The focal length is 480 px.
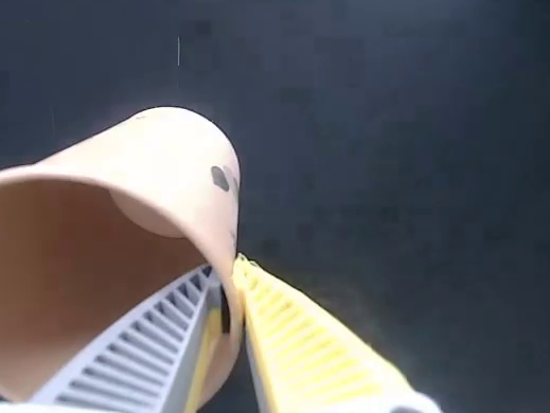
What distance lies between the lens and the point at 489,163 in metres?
0.293

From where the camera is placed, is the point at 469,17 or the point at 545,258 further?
the point at 469,17

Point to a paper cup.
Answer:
[83,244]

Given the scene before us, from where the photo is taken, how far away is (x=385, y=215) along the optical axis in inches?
10.51

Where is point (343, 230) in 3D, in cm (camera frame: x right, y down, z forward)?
(3.7, 1.3, 25.9)

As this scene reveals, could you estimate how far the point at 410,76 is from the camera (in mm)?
328

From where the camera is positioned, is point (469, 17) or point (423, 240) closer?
point (423, 240)

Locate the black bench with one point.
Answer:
(402, 94)

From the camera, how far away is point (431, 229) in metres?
0.266

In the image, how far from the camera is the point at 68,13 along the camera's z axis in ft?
1.102

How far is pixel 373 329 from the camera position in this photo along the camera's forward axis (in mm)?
233

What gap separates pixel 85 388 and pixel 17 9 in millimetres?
341

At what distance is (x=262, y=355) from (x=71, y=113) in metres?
0.241

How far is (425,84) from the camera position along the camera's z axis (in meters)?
0.325

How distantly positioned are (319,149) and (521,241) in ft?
0.391

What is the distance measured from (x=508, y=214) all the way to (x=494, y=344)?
0.252ft

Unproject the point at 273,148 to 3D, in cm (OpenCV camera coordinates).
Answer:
(-0.1, -3.4, 28.4)

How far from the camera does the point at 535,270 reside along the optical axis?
0.847 feet
